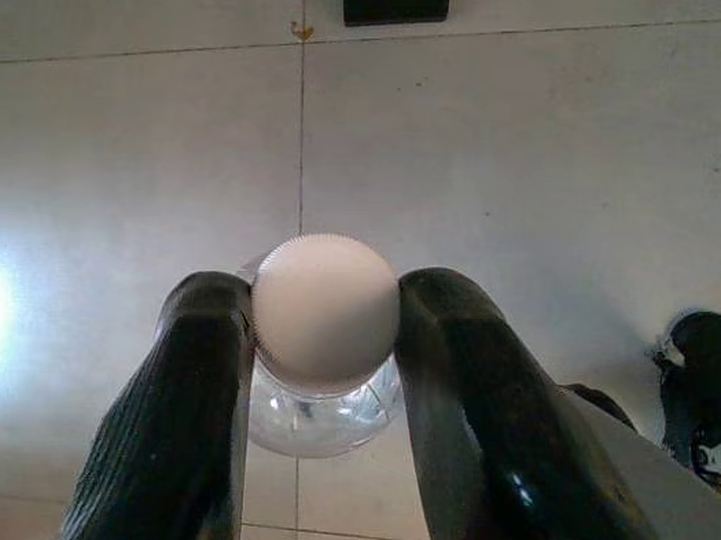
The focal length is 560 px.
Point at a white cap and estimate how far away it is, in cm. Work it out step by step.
Pixel: (326, 301)
Endpoints: (326, 235), (326, 393)
Span in pixels = 393 - 235 = 158 px
Physical span ≈ 2.7 cm
Depth = focal length * physical span / span in pixels = 560 * 2.7 / 158 = 9.6 cm
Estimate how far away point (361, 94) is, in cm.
61.8
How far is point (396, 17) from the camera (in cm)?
59.7
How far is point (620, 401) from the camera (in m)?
0.588
